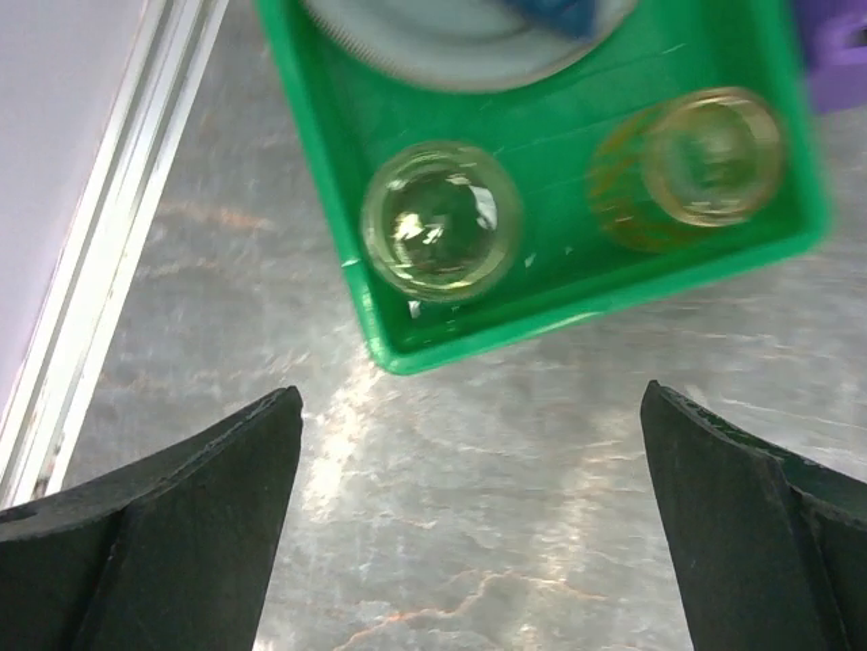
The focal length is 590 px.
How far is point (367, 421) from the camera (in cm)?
36.6
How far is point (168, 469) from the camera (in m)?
0.091
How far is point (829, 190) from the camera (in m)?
0.356
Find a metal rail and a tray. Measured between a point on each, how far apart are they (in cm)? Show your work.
Metal rail: pixel (100, 299), depth: about 35.7 cm
Tray: pixel (575, 305), depth: about 29.8 cm
Offset in the image plane: about 28.3 cm
Depth offset = 35.7 - 29.8 = 5.9 cm
Total distance = sqrt(offset in the image plane^2 + depth offset^2) = sqrt(28.3^2 + 5.9^2) = 28.9 cm
